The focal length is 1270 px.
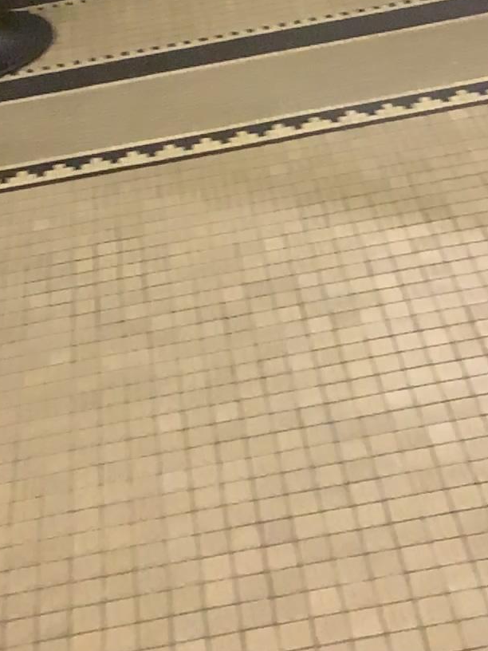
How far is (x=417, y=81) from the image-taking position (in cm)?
277

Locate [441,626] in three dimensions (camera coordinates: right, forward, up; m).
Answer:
(0.25, 1.61, -0.37)

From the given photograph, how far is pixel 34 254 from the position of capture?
242 centimetres

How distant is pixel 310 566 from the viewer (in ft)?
5.65

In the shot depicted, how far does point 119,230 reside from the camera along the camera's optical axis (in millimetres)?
2450

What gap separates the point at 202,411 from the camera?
6.56 feet

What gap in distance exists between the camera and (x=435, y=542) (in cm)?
172

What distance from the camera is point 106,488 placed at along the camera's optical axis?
189 centimetres

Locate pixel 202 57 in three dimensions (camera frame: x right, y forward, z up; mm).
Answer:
(-100, 3028, 647)

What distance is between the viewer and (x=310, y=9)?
316 cm

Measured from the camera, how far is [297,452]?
6.22 feet
